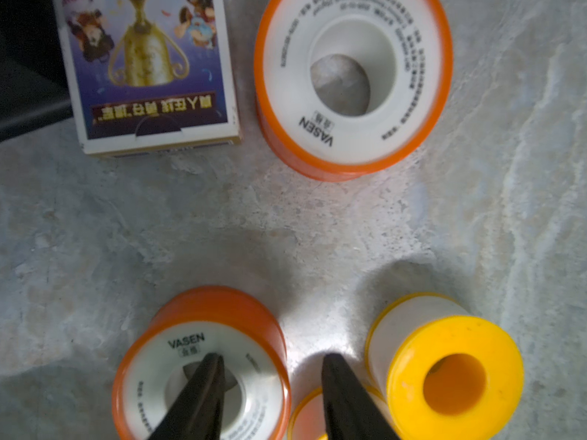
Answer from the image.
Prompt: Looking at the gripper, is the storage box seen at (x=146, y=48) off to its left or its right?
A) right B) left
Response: B)

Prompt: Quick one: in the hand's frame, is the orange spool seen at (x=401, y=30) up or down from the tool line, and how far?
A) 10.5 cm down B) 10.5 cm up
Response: B)

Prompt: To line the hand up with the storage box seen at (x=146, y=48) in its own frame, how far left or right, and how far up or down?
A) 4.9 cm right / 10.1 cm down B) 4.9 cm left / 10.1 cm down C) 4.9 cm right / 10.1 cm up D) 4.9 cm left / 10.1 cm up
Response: D)

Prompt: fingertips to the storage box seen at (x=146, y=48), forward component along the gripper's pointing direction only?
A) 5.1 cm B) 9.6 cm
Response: A)

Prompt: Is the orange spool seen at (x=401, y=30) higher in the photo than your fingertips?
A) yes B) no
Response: A)

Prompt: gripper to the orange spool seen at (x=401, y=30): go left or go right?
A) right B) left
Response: A)

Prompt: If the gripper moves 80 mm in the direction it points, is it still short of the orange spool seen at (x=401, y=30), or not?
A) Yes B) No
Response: B)

